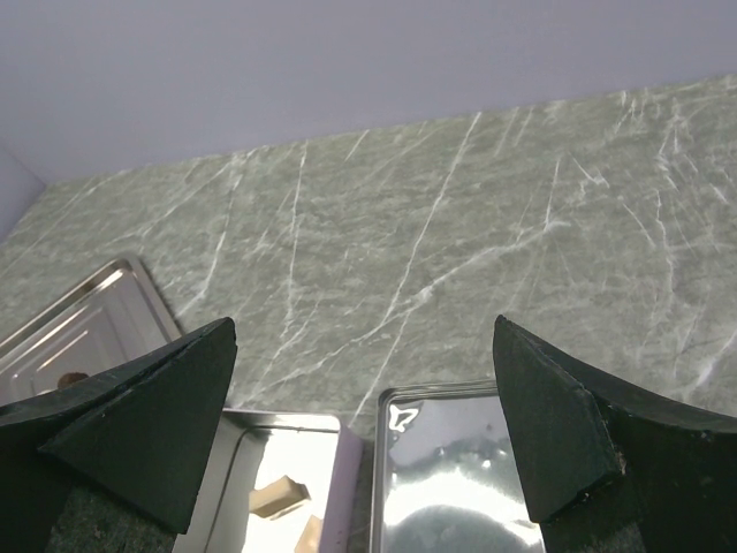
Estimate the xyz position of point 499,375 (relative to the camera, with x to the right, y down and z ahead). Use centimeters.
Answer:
(3.7, 3.1, 13.9)

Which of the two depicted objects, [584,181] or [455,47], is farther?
[455,47]

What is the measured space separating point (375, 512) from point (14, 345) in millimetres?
521

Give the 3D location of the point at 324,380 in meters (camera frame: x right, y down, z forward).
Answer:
(-0.048, 0.095, 0.404)

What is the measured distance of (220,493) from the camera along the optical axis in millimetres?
368

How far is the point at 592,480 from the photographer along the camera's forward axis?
0.078 m

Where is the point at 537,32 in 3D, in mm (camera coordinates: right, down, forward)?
(172, -261, 485)

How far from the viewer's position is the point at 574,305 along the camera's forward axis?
1.231ft

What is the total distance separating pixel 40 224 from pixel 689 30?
93.7 centimetres

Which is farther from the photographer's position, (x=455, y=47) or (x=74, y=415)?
(x=455, y=47)

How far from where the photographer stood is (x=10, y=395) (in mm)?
513

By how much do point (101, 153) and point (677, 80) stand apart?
836 millimetres

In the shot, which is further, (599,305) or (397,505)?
(599,305)

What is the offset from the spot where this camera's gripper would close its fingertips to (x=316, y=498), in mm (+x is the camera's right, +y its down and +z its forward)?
(-42, 153, 194)

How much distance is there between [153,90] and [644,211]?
2.093 ft

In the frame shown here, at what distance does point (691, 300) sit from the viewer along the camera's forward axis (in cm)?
34.9

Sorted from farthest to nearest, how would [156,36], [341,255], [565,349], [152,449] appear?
1. [156,36]
2. [341,255]
3. [565,349]
4. [152,449]

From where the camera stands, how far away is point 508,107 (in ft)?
1.820

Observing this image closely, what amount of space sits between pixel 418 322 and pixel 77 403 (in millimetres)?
346

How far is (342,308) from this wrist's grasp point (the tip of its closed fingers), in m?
0.300

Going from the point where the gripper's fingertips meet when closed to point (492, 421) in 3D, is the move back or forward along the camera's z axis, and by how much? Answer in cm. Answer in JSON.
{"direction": "forward", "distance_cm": 19.1}

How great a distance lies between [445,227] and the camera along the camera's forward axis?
18.47 inches

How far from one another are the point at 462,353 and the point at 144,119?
601mm

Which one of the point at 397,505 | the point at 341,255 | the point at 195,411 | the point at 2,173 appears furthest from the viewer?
the point at 2,173

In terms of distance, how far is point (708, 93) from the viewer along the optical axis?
18.53 inches

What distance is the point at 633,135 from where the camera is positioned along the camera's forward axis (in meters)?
0.467

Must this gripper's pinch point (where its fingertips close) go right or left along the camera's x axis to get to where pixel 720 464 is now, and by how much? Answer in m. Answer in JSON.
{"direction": "right", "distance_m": 0.043}
